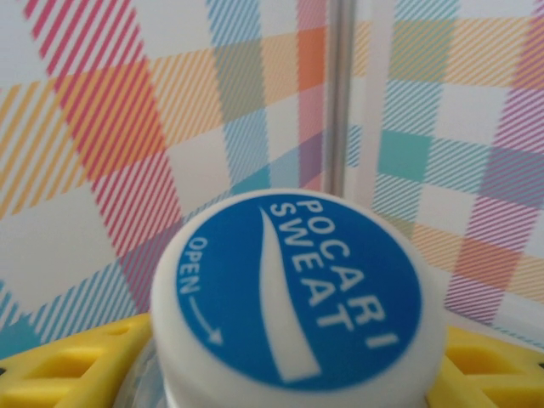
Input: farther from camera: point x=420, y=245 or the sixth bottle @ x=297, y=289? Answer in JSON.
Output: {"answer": "point x=420, y=245"}
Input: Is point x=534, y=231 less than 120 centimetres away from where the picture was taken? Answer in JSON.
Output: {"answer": true}
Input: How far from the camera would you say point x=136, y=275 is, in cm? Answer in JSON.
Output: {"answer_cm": 36.0}
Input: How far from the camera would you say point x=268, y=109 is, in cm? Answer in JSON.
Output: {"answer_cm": 46.9}
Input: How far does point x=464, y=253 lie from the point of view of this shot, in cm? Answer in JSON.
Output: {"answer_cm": 61.4}
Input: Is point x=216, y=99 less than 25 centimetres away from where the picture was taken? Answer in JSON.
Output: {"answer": false}
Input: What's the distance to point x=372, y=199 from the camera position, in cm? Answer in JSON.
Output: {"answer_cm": 68.1}
